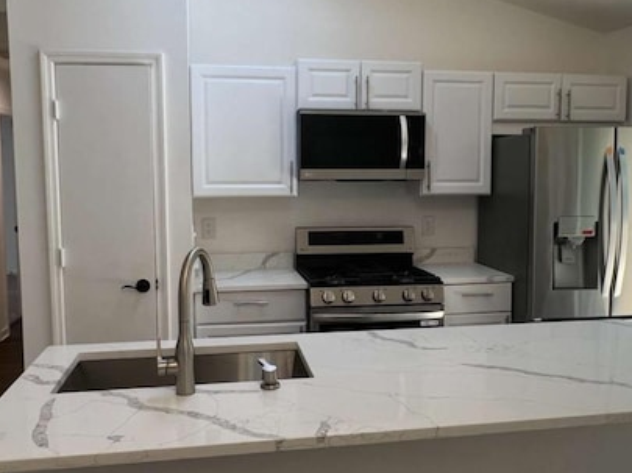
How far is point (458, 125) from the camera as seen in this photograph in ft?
11.8

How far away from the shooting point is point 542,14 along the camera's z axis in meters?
3.91

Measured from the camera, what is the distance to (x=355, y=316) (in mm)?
3229

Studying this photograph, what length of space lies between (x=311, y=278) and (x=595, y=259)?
5.12 feet

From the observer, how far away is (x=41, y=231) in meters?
2.95

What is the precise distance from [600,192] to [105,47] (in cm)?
263

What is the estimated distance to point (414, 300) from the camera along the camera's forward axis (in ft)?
10.8

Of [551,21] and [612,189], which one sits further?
[551,21]

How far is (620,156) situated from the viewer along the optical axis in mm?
3223

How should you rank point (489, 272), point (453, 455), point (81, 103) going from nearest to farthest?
1. point (453, 455)
2. point (81, 103)
3. point (489, 272)

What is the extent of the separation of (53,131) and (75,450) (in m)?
2.02

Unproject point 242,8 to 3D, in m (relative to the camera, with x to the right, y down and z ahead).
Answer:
(-0.44, -1.37, 3.66)

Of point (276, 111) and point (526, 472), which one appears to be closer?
point (526, 472)

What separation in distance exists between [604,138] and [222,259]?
7.57ft

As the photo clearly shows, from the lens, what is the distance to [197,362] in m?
1.95

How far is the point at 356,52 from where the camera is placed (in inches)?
149

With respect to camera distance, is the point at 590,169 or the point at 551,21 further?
the point at 551,21

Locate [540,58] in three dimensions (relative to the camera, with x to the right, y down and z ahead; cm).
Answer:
(149, -118, 394)

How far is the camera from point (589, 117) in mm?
3726

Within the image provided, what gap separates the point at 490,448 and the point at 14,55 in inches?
104

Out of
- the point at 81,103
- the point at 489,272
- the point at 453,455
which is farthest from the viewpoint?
the point at 489,272

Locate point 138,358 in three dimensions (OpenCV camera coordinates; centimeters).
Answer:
(-56, 38, 193)

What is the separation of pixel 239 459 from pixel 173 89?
6.46 ft
